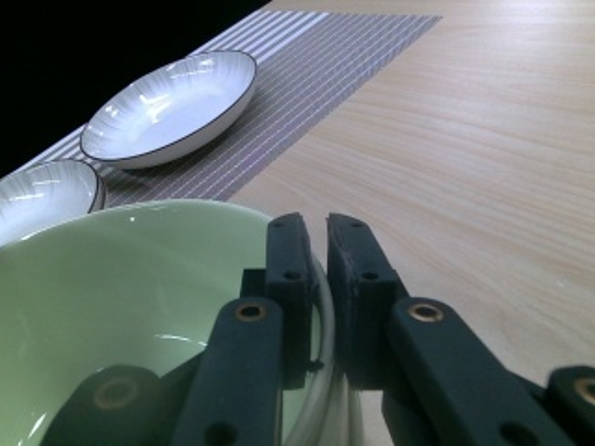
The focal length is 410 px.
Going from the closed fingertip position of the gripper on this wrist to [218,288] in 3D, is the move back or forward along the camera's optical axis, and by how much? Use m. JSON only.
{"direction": "forward", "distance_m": 0.052}

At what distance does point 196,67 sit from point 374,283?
0.422 metres

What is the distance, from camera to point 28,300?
0.158m

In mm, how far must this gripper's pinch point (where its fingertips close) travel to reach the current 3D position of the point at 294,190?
169

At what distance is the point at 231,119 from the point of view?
0.336 meters

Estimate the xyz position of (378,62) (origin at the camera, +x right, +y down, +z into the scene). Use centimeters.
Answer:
(7.4, -14.7, 37.2)

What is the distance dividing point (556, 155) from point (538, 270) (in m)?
0.083

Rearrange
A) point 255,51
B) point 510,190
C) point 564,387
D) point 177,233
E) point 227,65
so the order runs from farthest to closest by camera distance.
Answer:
point 255,51 > point 227,65 > point 510,190 > point 177,233 > point 564,387

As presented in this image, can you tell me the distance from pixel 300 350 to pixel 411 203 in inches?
7.08

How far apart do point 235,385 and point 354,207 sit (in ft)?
0.678

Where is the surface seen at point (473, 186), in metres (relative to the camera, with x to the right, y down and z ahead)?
(0.100, -0.021, 0.235)

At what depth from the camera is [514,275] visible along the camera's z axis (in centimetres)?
19.1

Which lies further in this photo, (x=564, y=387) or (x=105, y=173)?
(x=105, y=173)

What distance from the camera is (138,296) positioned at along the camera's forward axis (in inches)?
6.87

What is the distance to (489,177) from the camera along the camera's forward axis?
0.237 m

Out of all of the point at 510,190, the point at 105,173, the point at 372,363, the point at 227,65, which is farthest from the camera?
the point at 227,65

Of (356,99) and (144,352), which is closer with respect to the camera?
(144,352)

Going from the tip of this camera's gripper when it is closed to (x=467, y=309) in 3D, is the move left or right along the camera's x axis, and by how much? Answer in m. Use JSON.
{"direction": "right", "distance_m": 0.073}

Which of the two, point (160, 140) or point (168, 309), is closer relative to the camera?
point (168, 309)

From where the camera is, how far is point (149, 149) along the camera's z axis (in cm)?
38.7

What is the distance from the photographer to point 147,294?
17.4cm

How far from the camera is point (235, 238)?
0.150m

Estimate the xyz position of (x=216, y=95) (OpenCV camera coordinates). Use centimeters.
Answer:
(-8.6, -13.6, 42.6)

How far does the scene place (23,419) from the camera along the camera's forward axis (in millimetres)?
158

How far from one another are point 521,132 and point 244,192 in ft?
0.606

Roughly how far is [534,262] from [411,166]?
9.7 centimetres

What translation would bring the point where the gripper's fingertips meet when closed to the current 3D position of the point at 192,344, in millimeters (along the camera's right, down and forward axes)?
(-50, 48, 64)
